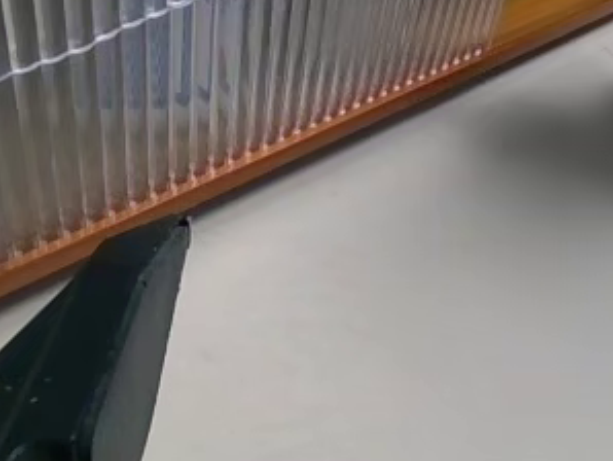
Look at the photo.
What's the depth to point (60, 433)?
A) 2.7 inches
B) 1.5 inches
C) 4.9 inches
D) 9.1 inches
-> A
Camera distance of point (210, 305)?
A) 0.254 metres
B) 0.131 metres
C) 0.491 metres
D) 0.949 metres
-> A
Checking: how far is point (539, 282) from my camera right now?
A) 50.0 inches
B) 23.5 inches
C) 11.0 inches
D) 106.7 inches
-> C
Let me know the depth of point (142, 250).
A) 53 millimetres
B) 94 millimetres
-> B
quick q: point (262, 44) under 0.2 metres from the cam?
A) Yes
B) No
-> B
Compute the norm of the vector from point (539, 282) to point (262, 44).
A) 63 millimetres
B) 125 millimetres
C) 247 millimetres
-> B
